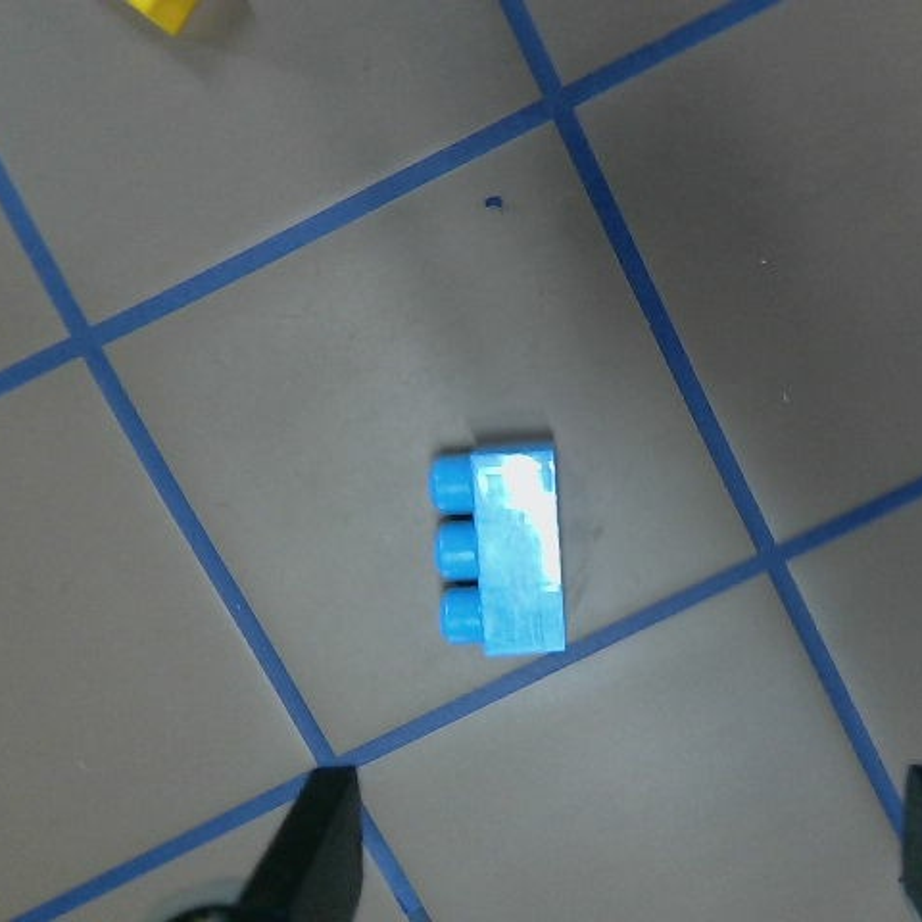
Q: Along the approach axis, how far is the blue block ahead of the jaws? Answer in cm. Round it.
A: 22 cm.
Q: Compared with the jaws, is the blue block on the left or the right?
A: Left.
